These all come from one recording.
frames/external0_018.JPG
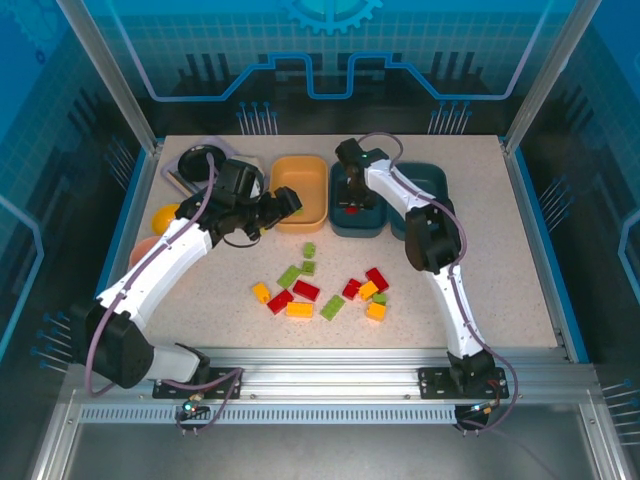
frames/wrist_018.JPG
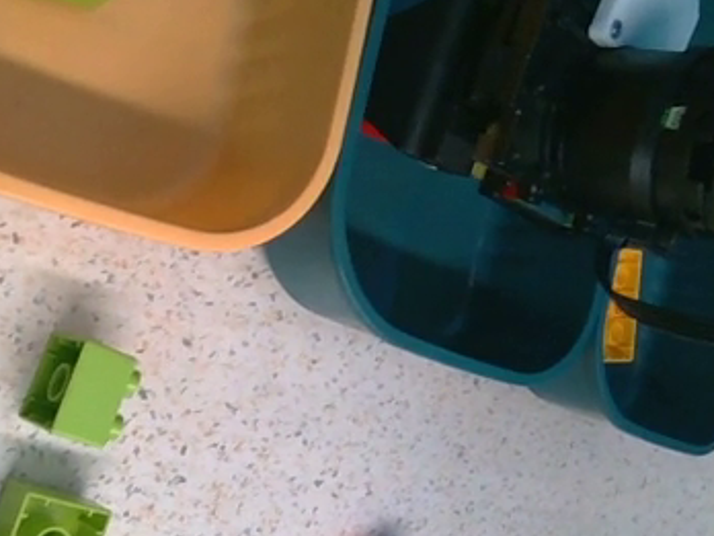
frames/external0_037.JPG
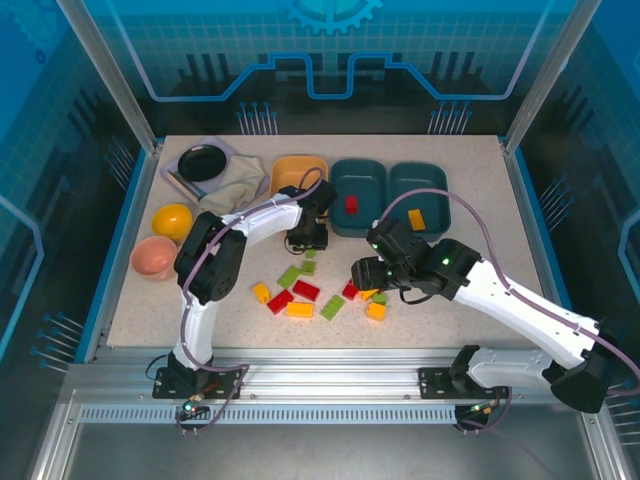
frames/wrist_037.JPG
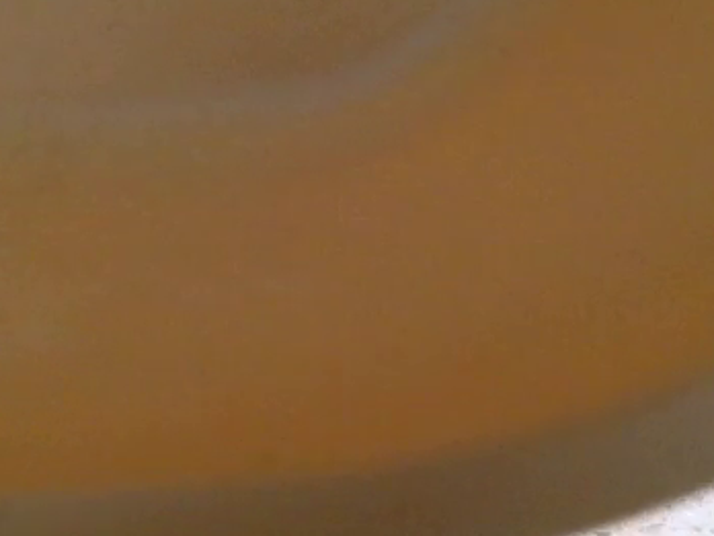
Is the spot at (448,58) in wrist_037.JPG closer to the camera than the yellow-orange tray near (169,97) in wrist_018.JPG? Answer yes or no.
Yes.
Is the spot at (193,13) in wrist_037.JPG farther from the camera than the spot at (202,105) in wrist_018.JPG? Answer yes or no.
No.
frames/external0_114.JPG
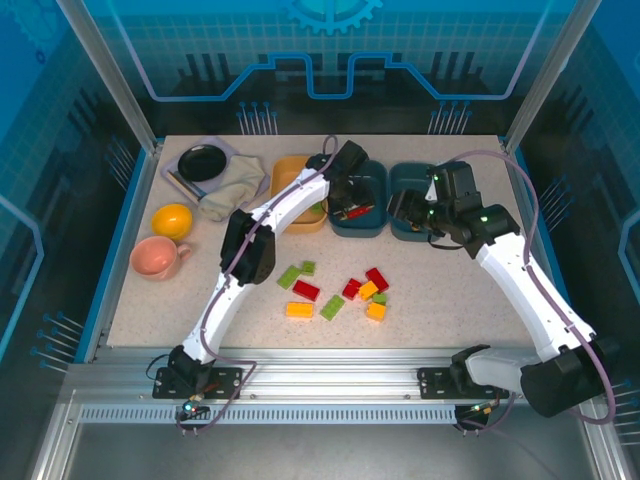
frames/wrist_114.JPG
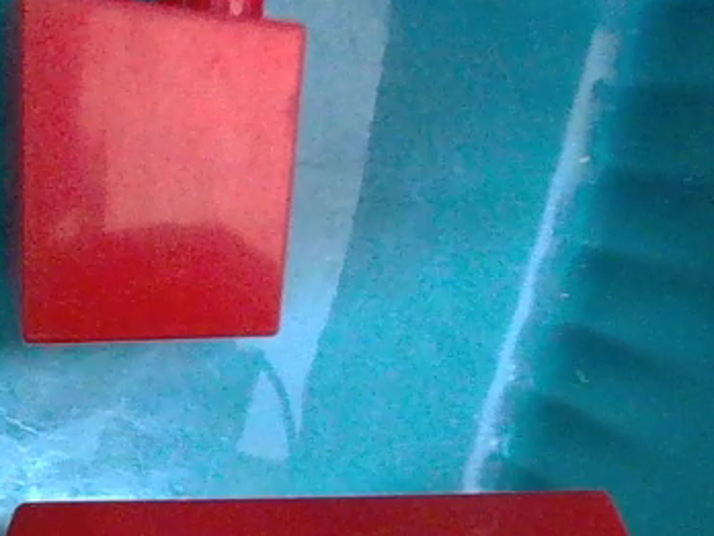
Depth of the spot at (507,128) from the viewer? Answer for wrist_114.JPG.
15.0 centimeters.
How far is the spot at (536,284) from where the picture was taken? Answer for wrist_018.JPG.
39.1 centimeters.
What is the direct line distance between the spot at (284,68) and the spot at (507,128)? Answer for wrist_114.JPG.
6.6 centimeters.
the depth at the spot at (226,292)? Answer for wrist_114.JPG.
9.8 centimeters.
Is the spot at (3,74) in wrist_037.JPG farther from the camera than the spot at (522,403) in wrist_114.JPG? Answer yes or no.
No.
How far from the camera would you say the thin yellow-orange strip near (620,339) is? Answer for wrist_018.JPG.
46.0 centimeters.
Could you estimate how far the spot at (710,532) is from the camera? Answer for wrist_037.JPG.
11.0 centimeters.
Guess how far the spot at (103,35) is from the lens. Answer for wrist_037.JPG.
8.4 centimeters.
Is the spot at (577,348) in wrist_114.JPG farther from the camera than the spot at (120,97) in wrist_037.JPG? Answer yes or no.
Yes.
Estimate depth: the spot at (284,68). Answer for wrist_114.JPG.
9.5 centimeters.
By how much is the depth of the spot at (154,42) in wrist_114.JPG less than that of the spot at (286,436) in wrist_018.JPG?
25.0 centimeters.
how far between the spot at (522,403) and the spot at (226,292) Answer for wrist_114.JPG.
8.5 centimeters.
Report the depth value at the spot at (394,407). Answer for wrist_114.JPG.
15.3 centimeters.
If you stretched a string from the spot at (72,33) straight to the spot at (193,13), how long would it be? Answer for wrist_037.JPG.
1.3 centimeters.
